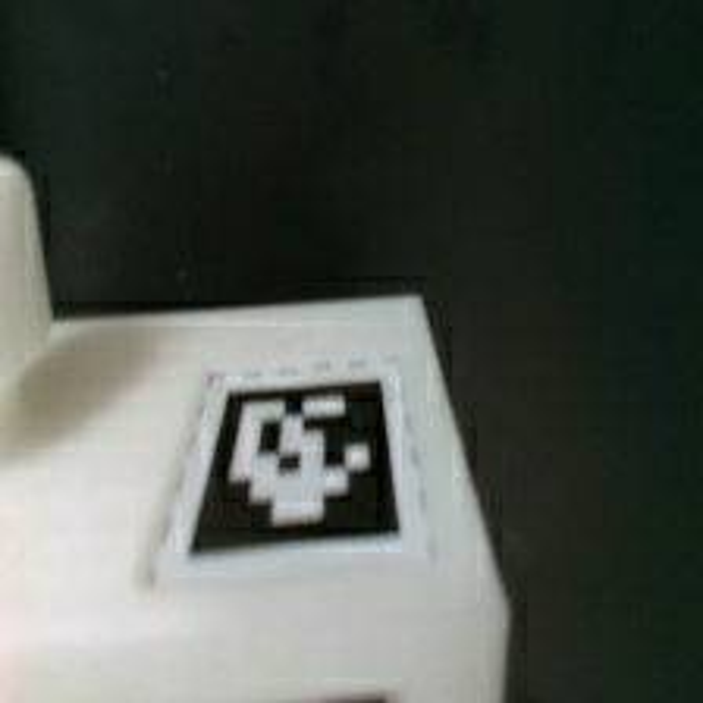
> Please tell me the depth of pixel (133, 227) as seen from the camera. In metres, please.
Approx. 0.127 metres.
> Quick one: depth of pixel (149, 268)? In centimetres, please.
Approx. 12.9 centimetres.
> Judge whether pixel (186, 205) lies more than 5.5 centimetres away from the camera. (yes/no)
Yes.
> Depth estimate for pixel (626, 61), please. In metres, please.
Approx. 0.124 metres.
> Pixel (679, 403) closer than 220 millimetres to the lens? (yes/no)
Yes.
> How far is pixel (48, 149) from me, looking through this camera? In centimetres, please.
Approx. 12.2 centimetres.
